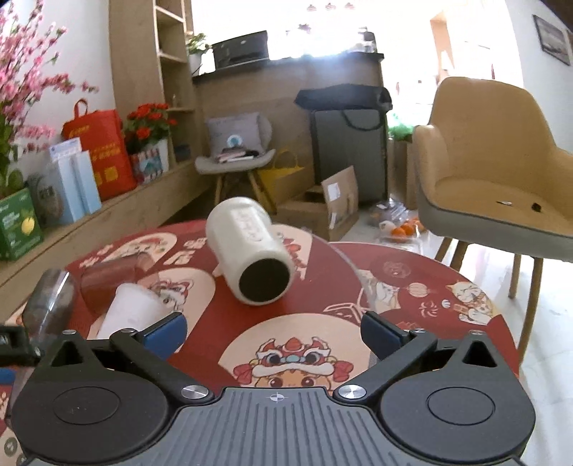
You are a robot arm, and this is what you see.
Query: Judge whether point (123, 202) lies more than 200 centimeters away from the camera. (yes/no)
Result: no
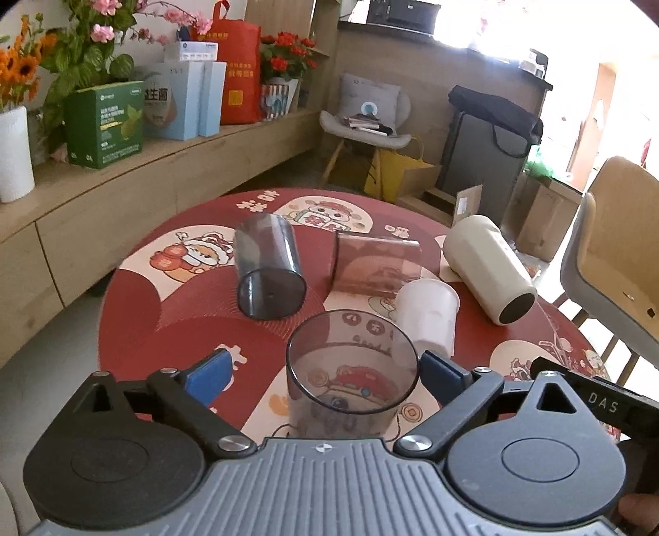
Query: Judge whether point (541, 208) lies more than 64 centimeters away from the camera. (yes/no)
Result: yes
